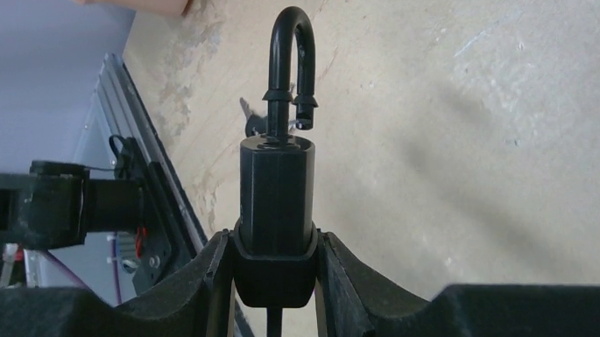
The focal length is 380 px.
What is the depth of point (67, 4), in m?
0.553
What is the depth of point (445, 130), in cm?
20.5
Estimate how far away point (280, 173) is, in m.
0.110
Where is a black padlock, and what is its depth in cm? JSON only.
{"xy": [274, 229], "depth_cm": 11.3}
